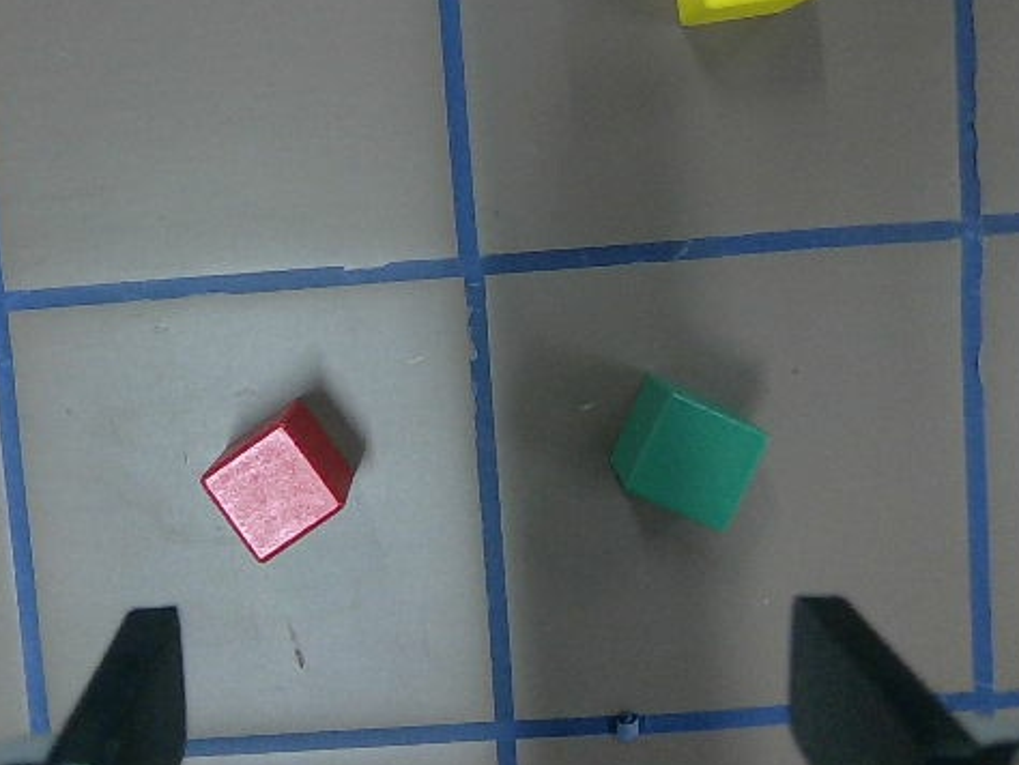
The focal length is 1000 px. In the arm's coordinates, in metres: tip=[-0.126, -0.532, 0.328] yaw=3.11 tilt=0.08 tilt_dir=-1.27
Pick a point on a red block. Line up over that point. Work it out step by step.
Red block: pixel (278, 482)
Spot straight below the gripper: (451, 357)
Offset right in the image ≈ -0.080 m
Offset up in the image ≈ -0.049 m
Image right, in the arm's axes = (cos(yaw), sin(yaw)) = (cos(3.11), sin(3.11)) = (-1.000, 0.032)
Image up, in the arm's axes = (-sin(yaw), cos(yaw)) = (-0.032, -1.000)
Move = offset right * image right + offset up * image up = -0.080 * (-1.000, 0.032) + (-0.049) * (-0.032, -1.000) = (0.082, 0.046) m
Goal = tip + move = (-0.126, -0.532) + (0.082, 0.046) = (-0.044, -0.486) m
Distance to move = sqrt(0.082^2 + 0.046^2) = 0.094 m
Already lined up (within 0.02 m)? 0.094 >= 0.02, so no
